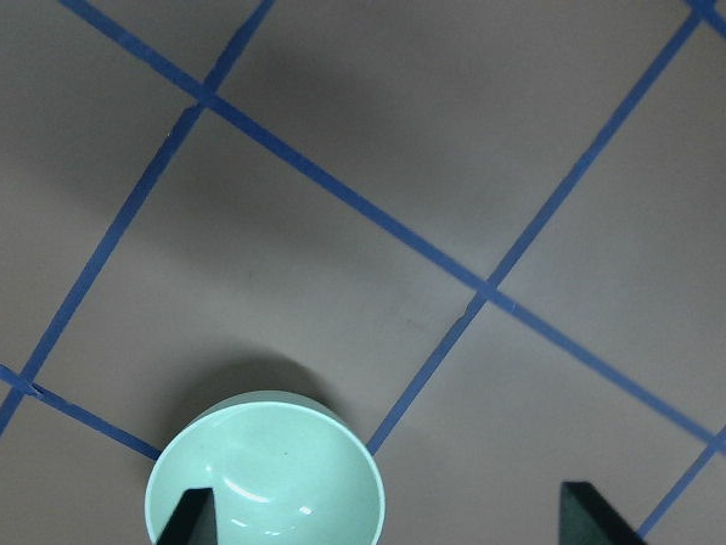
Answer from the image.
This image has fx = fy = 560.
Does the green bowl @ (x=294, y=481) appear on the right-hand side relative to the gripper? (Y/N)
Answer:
N
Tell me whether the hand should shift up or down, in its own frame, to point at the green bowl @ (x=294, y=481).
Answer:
down
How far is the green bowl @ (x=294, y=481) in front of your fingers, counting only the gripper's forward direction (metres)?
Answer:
0.24 m
